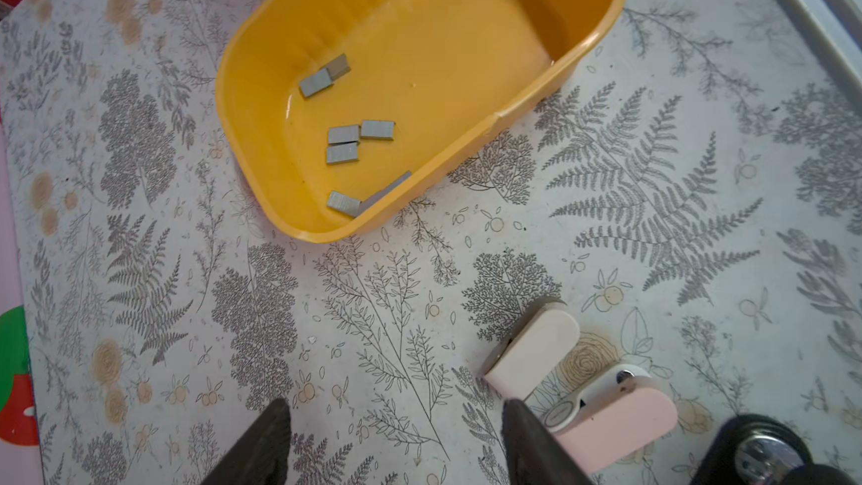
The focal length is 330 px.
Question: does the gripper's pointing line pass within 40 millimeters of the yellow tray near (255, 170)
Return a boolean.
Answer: false

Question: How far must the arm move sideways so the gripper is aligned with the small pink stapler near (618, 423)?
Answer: right by 115 millimeters

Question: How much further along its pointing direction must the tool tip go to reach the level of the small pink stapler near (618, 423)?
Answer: 49 millimeters

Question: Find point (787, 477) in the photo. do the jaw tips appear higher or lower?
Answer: higher

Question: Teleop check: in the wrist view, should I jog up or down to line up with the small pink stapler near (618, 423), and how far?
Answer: down by 77 millimeters

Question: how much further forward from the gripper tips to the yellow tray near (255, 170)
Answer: 155 millimeters

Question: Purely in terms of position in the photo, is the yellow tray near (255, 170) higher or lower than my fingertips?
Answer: higher

